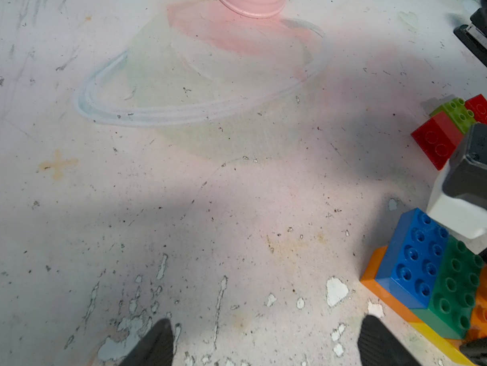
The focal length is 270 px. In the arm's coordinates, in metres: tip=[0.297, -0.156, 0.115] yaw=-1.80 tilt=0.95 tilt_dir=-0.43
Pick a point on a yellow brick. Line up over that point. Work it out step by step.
Yellow brick: pixel (431, 337)
Going straight down, the gripper lands at: (225, 314)
Offset right in the image ≈ 0.159 m
Offset up in the image ≈ -0.016 m
Image right, in the arm's axes = (cos(yaw), sin(yaw)) = (cos(-1.80), sin(-1.80)) = (-0.227, -0.974)
Image up, in the arm's axes = (-sin(yaw), cos(yaw)) = (0.974, -0.227)
Move = offset right · image right + offset up · image up = 0.159 · (-0.227, -0.974) + (-0.016) · (0.974, -0.227) = (-0.052, -0.151) m
Target = tip + move = (0.297, -0.156) + (-0.052, -0.151) = (0.245, -0.307) m
Length of the move = √((-0.052)² + (-0.151)²) = 0.160 m
Lined up already (within 0.02 m)? 0.160 ≥ 0.02, so no
